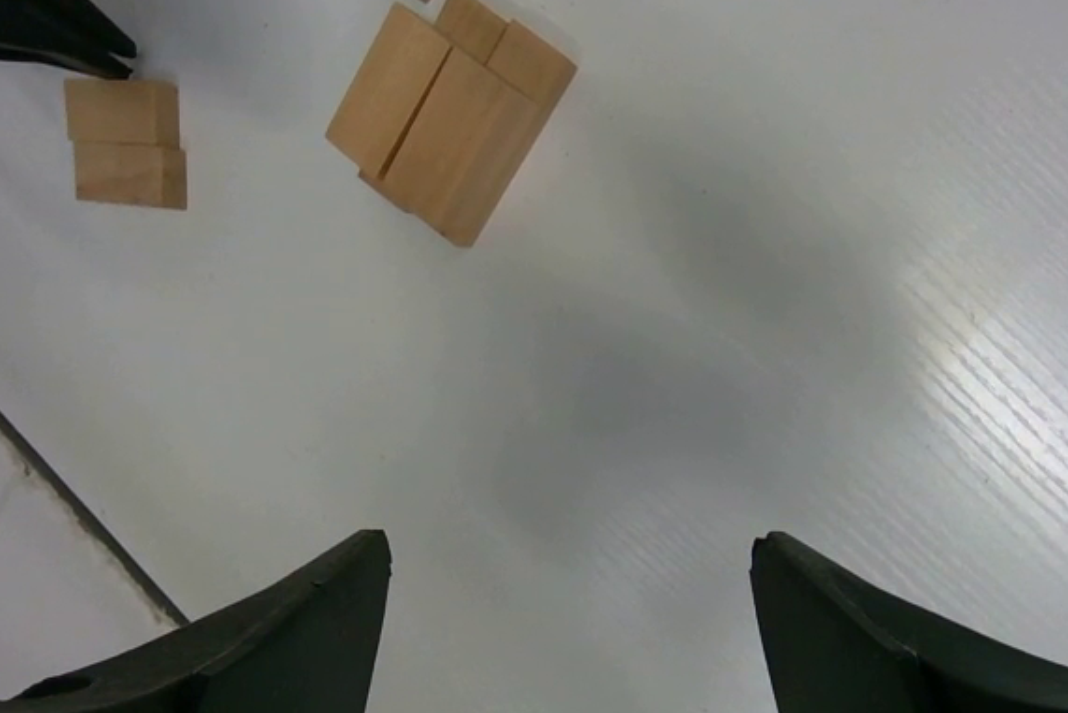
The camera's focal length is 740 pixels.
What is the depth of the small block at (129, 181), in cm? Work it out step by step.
Actual size ≈ 2.5 cm
Endpoints: (128, 204), (133, 145)
Size in pixels = √((133 − 128)² + (204 − 145)²) = 59 px
Depth = focal length × actual size / size in pixels = 740 × 2.5 / 59 = 31.4 cm
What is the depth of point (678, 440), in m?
0.27
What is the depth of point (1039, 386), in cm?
22.9
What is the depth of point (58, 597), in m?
0.39
